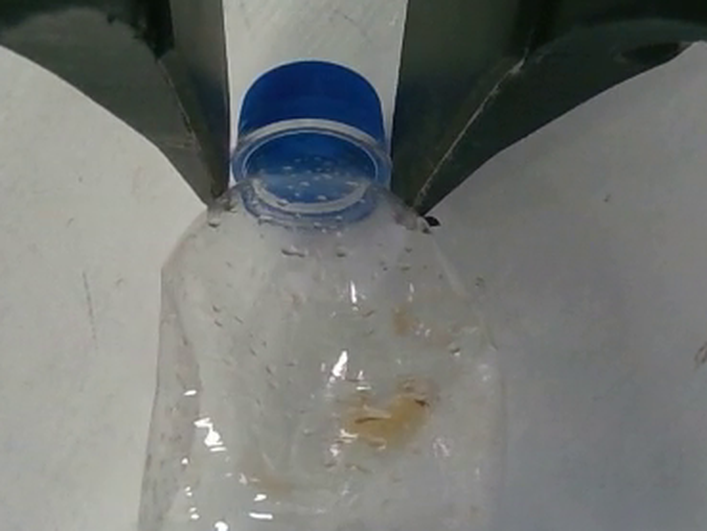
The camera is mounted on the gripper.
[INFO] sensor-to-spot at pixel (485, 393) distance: 13.6 cm.
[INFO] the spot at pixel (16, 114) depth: 21.3 cm.
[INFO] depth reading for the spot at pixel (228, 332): 13.1 cm.
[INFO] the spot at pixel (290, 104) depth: 13.4 cm.
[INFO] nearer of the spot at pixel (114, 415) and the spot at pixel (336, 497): The spot at pixel (336, 497).
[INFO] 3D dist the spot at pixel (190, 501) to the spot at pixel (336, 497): 2.3 cm.
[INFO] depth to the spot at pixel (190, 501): 11.7 cm.
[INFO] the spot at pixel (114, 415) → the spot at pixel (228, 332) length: 6.6 cm.
